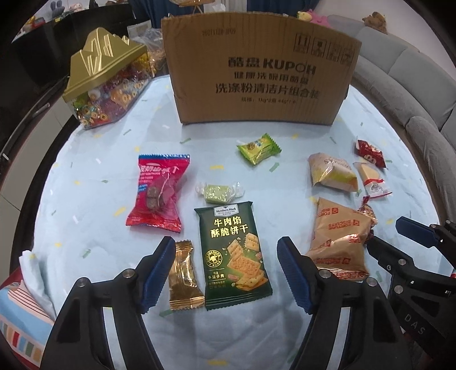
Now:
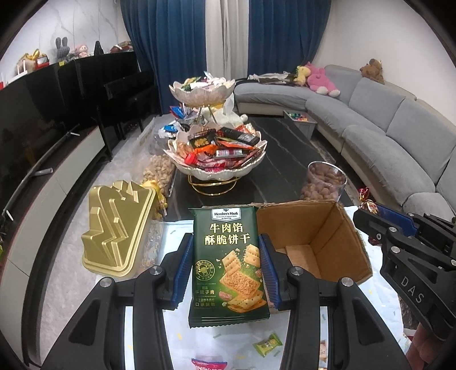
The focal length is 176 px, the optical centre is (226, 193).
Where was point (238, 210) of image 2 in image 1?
moved
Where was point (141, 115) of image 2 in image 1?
hidden
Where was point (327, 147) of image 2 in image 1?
hidden
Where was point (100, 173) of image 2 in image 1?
hidden
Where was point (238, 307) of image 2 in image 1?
moved
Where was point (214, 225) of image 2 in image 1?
moved
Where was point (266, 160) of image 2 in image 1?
hidden
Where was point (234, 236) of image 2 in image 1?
moved
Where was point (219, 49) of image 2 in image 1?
out of view
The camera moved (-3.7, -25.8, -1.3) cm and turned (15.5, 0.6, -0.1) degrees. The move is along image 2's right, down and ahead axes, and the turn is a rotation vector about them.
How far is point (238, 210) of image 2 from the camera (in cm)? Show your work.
In image 1: it moved, so can't triangulate
Estimated depth ≈ 12.4 cm
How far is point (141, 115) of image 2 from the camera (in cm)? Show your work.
In image 1: hidden, so can't triangulate
Estimated depth ≈ 167.7 cm
